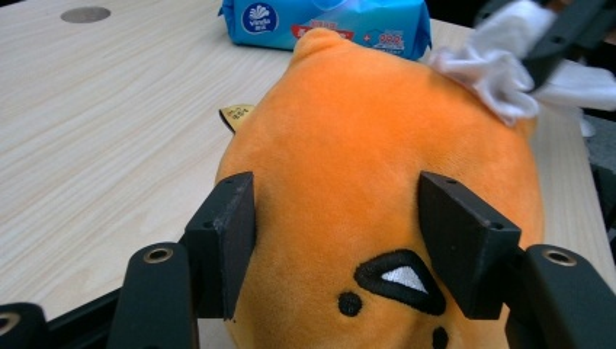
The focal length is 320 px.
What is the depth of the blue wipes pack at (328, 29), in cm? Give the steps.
Real size: about 19.8 cm
Edges: (228, 29), (429, 29)
Size in pixels = 429 - 228 = 201 px
Distance = focal length * real size / size in pixels = 320 * 19.8 / 201 = 31.5 cm
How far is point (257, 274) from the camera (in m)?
0.088
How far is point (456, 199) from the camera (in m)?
0.076
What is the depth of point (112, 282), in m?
0.152
